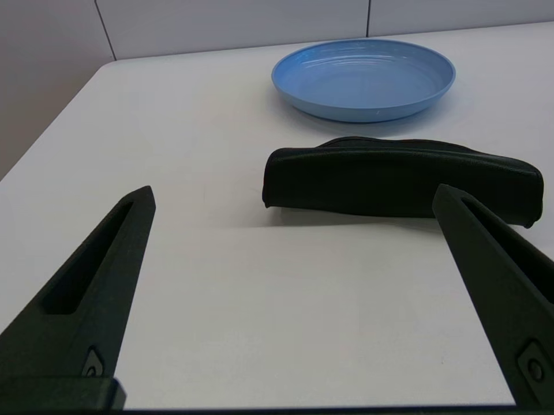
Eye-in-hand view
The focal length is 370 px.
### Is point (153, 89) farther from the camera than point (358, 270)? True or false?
true

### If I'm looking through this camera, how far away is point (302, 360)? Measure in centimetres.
20.1 centimetres

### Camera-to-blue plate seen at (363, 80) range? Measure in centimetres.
45.0 centimetres

